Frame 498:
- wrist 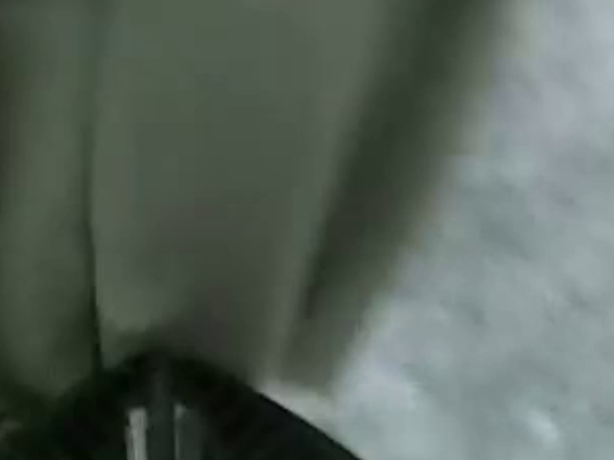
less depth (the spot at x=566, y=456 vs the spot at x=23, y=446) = The spot at x=23, y=446
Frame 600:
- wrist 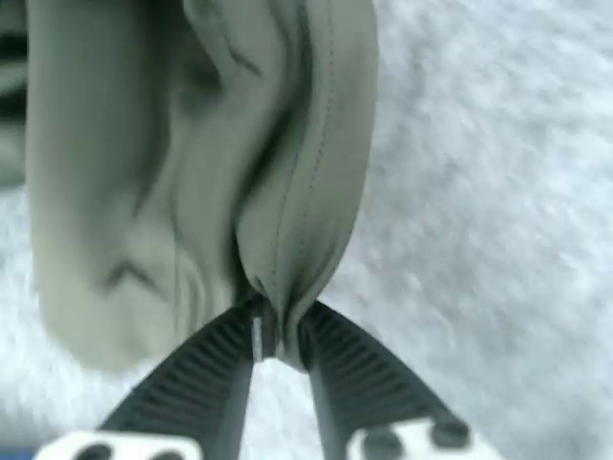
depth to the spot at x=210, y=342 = 105 mm
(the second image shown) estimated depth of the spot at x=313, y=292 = 130 mm
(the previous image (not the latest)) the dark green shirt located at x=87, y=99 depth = 120 mm
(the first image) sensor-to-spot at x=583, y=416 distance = 149 mm
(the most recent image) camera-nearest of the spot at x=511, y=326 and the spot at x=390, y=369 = The spot at x=390, y=369
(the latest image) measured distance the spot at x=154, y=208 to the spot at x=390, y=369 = 99 mm
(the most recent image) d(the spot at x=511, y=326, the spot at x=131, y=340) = 156 mm
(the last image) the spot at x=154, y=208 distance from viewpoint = 153 mm
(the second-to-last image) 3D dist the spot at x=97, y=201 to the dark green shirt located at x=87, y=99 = 15 mm
